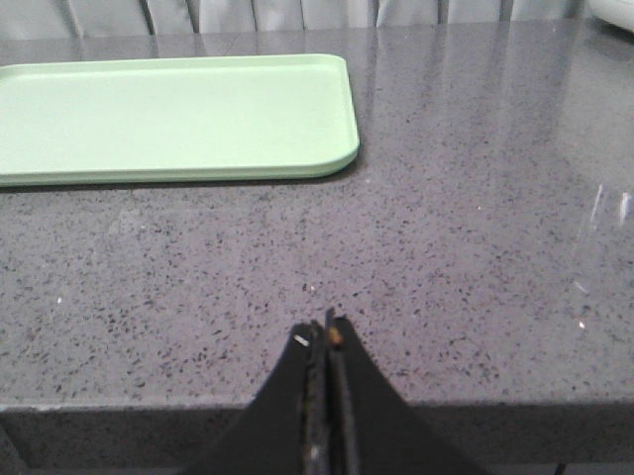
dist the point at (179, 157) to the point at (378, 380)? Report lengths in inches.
11.2
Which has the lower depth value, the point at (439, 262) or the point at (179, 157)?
point at (439, 262)
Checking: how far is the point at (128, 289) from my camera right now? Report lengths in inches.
8.9
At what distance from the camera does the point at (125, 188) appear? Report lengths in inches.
12.2
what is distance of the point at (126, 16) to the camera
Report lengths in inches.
27.7
